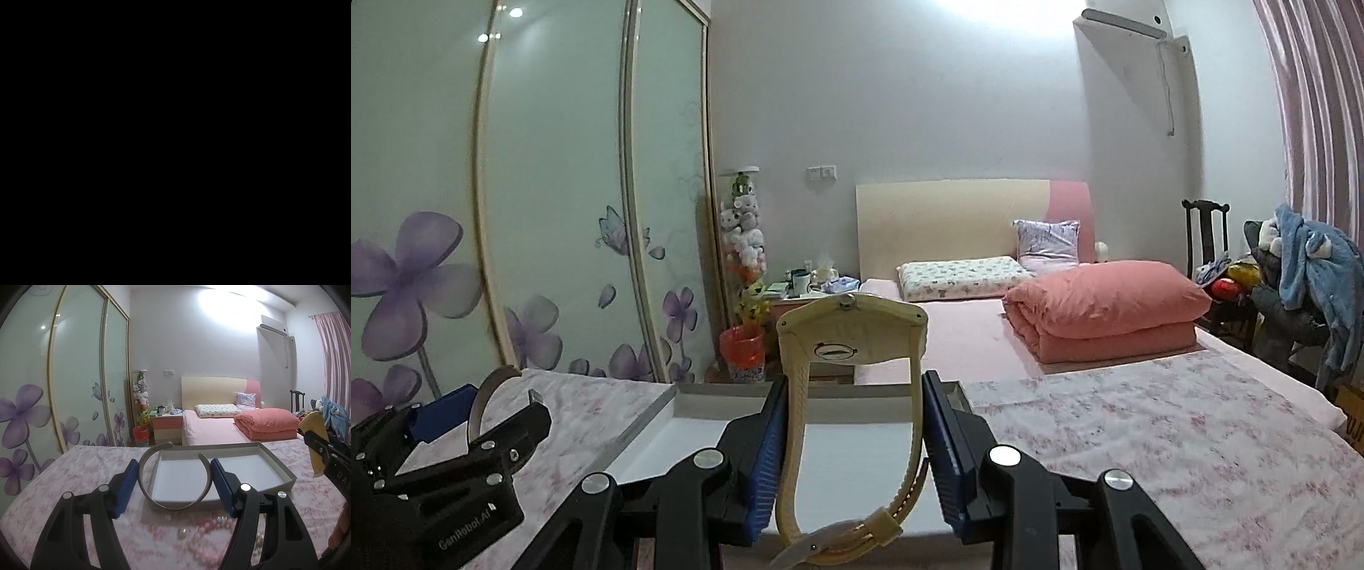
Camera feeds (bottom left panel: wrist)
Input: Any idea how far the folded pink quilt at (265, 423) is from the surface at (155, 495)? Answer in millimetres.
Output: 1222
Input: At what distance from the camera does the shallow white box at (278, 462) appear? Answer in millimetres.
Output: 277
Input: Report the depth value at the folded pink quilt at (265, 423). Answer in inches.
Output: 42.0
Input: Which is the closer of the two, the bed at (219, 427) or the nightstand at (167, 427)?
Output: bed
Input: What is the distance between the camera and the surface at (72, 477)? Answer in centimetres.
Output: 28.7
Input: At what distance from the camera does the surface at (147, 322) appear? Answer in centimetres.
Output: 182.0
